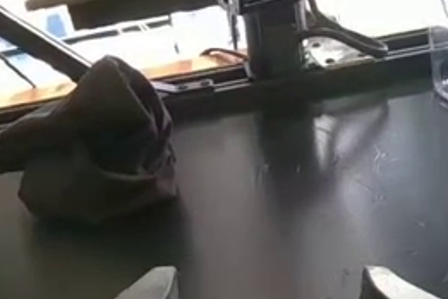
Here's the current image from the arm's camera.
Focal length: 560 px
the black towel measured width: 11.6 cm
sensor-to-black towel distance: 35.8 cm
